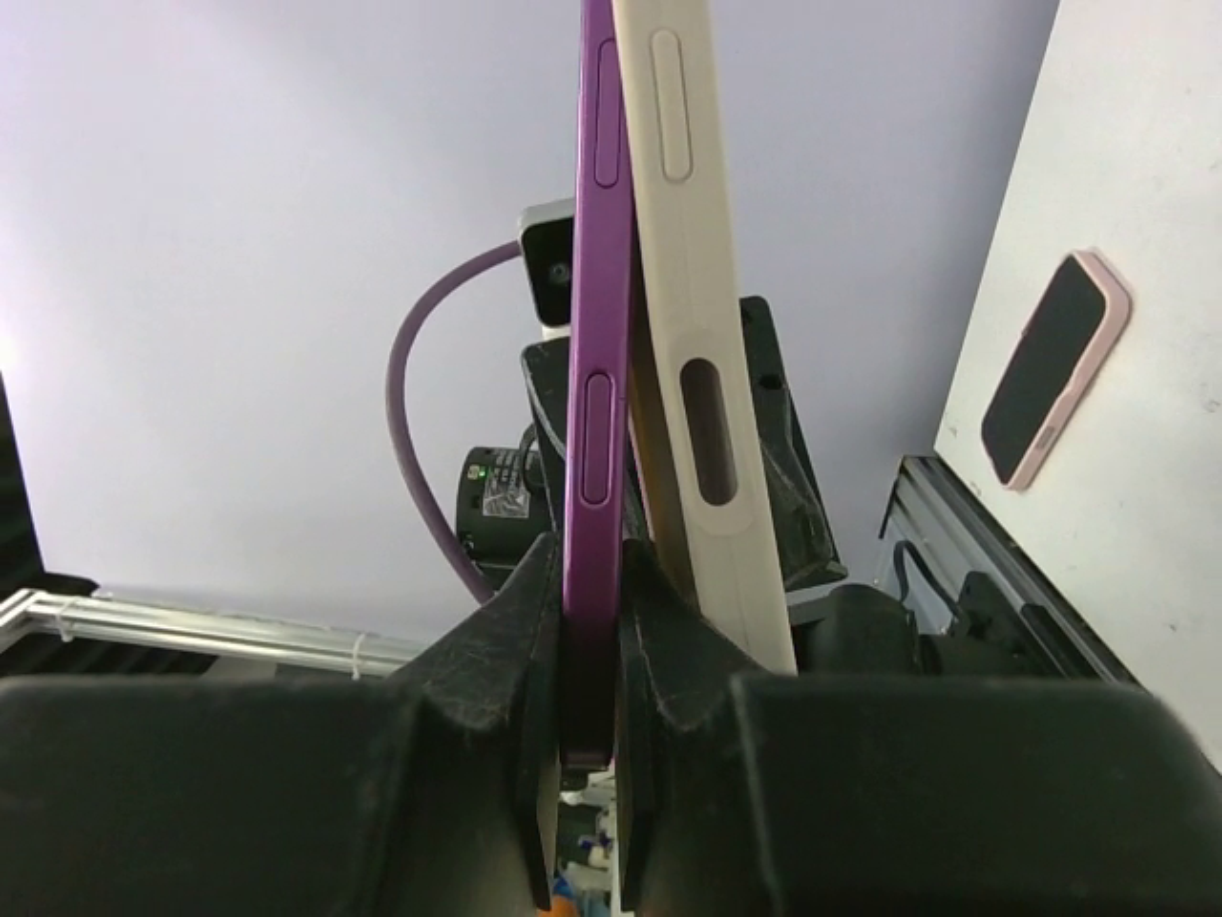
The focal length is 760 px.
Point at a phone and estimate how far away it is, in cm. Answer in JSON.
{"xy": [1079, 319], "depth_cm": 44.1}
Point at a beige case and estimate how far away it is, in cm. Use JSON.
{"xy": [663, 37], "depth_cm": 9.5}
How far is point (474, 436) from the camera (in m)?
0.736
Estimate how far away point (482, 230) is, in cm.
65.3
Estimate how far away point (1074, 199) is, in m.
0.484
